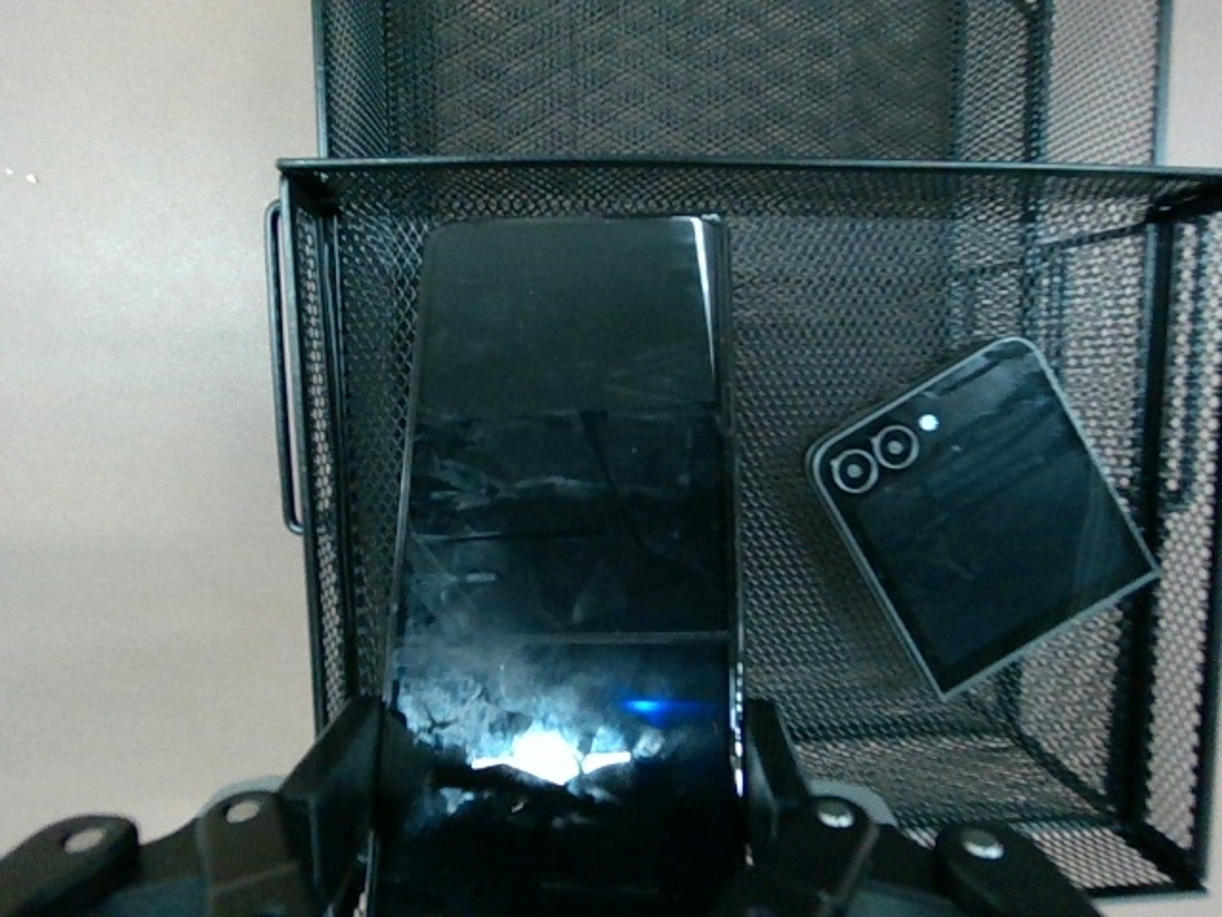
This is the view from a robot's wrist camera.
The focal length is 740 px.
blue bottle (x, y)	not in this picture
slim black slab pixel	(566, 574)
